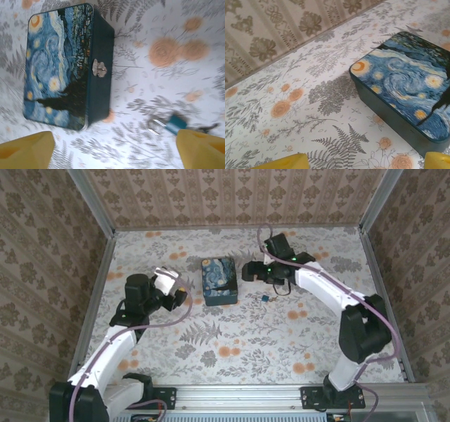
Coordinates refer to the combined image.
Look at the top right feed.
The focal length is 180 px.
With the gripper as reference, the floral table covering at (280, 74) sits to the left.
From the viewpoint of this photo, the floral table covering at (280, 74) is 43.5 cm away.
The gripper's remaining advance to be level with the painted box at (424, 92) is 14.9 cm.
